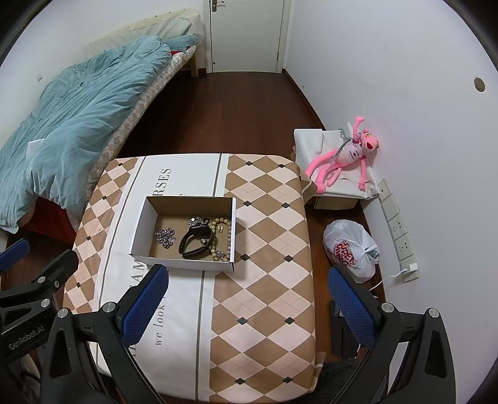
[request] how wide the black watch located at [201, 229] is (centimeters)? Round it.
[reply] approx. 7cm
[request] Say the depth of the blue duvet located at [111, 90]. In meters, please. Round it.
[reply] approx. 0.54m
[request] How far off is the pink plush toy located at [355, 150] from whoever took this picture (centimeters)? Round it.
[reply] approx. 73cm
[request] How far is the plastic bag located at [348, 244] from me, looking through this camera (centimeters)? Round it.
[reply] approx. 66cm
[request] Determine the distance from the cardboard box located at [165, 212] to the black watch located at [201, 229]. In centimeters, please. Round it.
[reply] approx. 10cm
